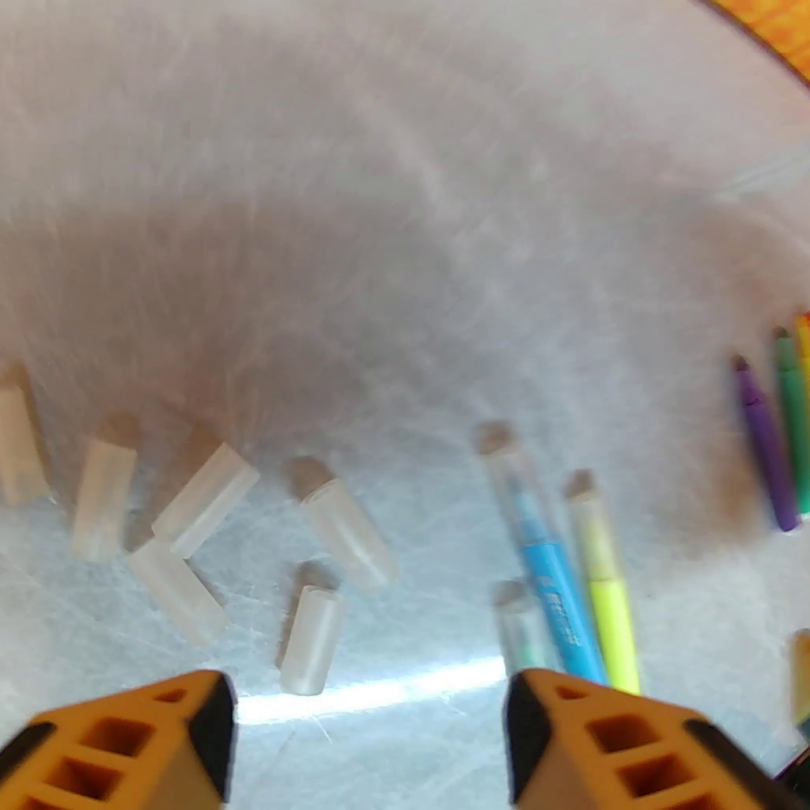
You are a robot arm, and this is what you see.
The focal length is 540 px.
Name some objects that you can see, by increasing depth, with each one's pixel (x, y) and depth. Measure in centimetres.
1. translucent white plastic cap: [108, 470]; 14.8 cm
2. translucent white plastic cap: [175, 588]; 15.4 cm
3. translucent white plastic cap: [225, 478]; 15.7 cm
4. translucent white plastic cap: [315, 633]; 17.1 cm
5. translucent white plastic cap: [346, 530]; 17.4 cm
6. blue marker: [551, 573]; 18.0 cm
7. translucent white plastic cap: [526, 642]; 18.3 cm
8. yellow highlighter: [607, 586]; 18.9 cm
9. translucent white plastic cap: [596, 542]; 19.4 cm
10. purple marker: [767, 448]; 22.0 cm

